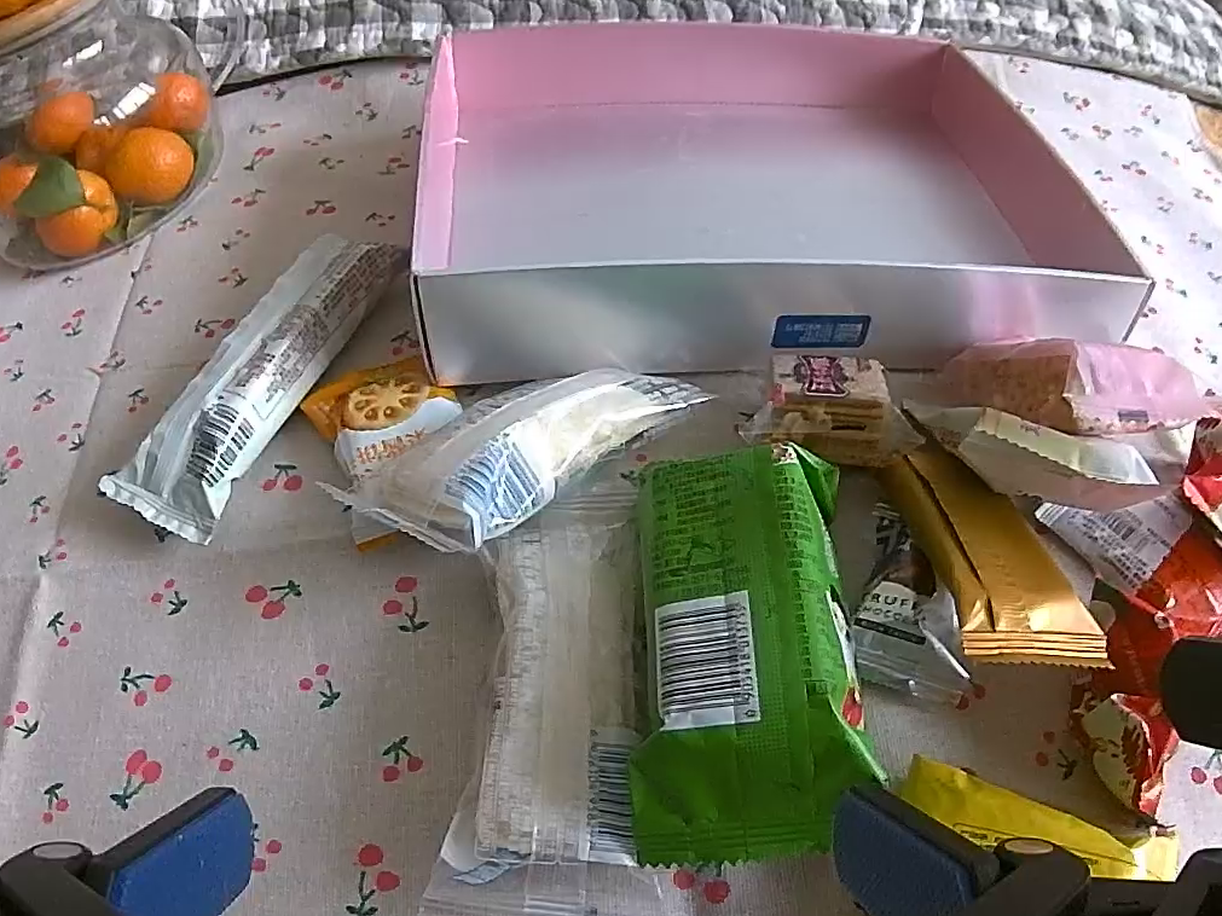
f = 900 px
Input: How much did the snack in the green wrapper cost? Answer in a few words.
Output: Can't tell from the photo.
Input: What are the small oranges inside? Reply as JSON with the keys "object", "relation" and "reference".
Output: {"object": "small oranges", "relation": "in", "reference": "clear container"}
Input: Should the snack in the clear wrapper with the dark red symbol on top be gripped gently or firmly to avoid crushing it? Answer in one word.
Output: Gently
Input: Any idea how wide the green packet at (733, 647) is? (Unit: millimeters) No need to be exact. Digits only.
Output: 45
Input: Which of the empty pink-lined box at (781, 314) or the gold bar at (998, 562) is the shorter distance from the camera?
Output: gold bar
Input: What's the distance from my viewpoint to the green packet at (733, 647)? (Unit: millimeters) No need to be exact. Digits only.
Output: 186
